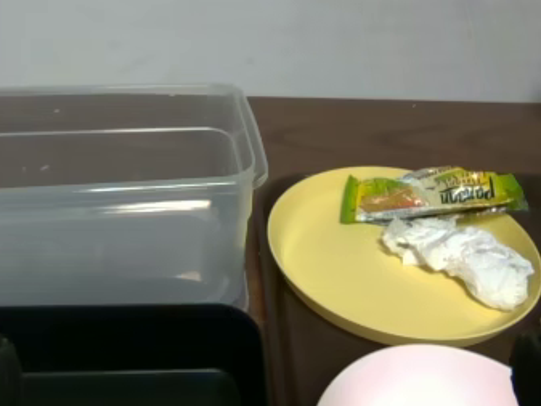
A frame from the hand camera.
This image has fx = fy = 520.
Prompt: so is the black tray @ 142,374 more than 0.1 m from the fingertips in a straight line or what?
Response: yes

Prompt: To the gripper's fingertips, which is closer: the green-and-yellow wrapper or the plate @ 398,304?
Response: the plate

